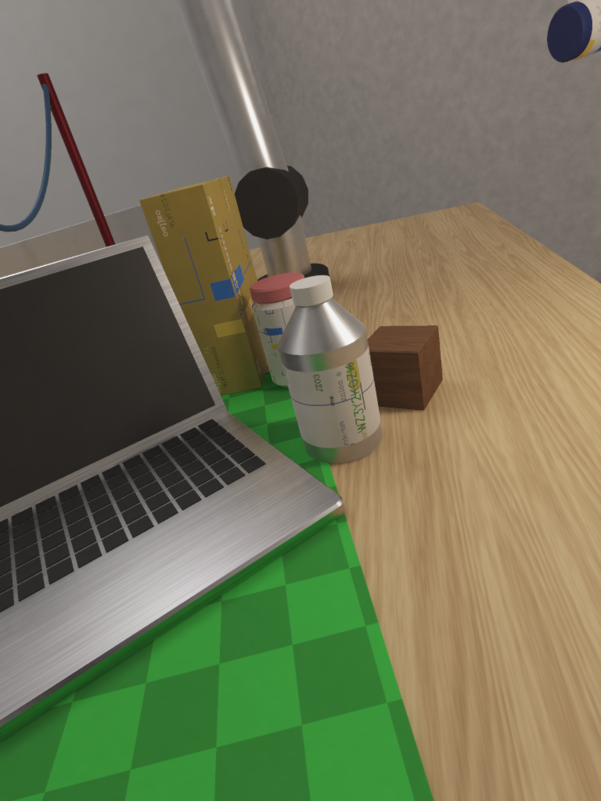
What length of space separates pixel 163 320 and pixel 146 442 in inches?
4.63

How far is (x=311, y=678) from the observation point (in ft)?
0.740

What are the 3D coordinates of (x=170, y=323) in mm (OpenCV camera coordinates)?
(-125, -75, 450)

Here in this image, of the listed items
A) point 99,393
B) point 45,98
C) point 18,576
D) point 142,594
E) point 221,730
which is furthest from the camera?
point 45,98

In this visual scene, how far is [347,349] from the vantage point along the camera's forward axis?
331mm

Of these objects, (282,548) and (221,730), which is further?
(282,548)

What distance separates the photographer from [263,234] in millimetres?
766

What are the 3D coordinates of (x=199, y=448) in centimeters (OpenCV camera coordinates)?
(-9.0, 4.3, 41.5)

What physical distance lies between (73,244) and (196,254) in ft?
2.516

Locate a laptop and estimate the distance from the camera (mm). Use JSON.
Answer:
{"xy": [120, 475], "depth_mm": 404}

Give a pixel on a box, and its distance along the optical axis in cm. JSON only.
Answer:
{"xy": [210, 277], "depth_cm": 46.9}

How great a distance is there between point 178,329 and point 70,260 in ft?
0.359

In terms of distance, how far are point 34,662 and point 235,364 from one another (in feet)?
1.072

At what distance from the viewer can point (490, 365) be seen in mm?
461

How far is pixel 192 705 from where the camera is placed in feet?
0.745

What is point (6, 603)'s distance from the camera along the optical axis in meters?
0.298

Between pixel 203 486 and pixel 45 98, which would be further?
pixel 45 98

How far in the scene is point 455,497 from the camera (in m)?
0.313

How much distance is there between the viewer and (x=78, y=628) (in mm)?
269
